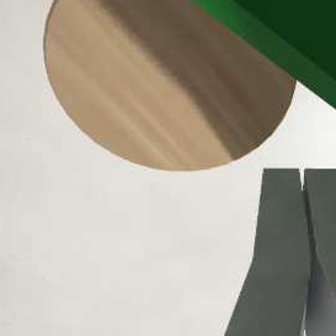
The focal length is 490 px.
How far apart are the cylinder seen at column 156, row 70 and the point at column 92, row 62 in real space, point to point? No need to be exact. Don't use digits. thirteen millimetres
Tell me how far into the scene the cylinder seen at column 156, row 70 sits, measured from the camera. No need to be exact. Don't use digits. one hundred millimetres
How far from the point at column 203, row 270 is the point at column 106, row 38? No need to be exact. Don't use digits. one hundred fourteen millimetres
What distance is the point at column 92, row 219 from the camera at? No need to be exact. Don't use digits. one hundred seventy-nine millimetres
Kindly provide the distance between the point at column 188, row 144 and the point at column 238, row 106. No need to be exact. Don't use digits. fifteen millimetres
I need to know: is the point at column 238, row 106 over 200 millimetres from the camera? no
